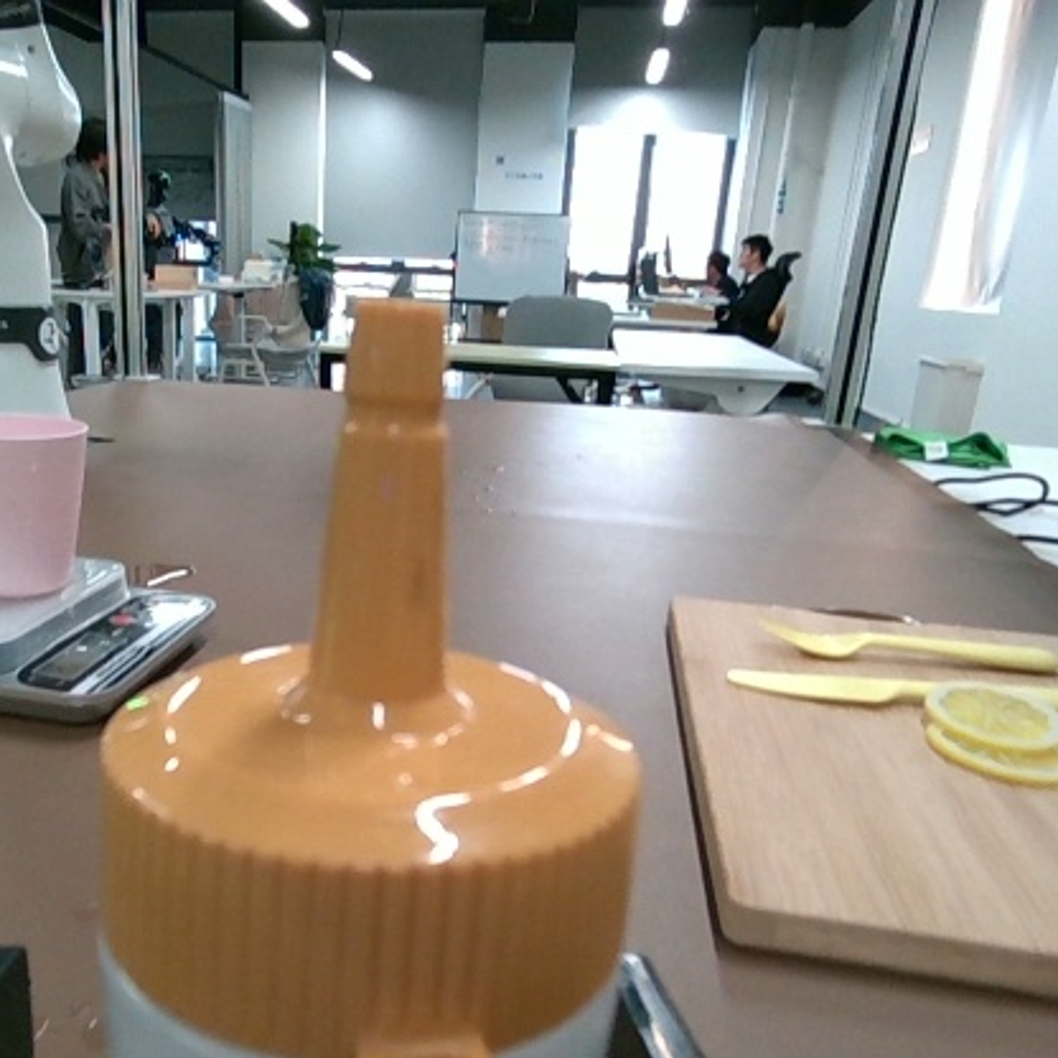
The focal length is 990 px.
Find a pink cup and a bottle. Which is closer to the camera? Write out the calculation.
Pink cup: at (8, 499), depth ~ 47.1 cm
Bottle: at (372, 863), depth ~ 7.9 cm
Compare the depths: 7.9 < 47.1
Closer to the camera: bottle
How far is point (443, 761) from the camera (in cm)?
8.7
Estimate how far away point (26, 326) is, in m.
1.002
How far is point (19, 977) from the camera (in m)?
0.146
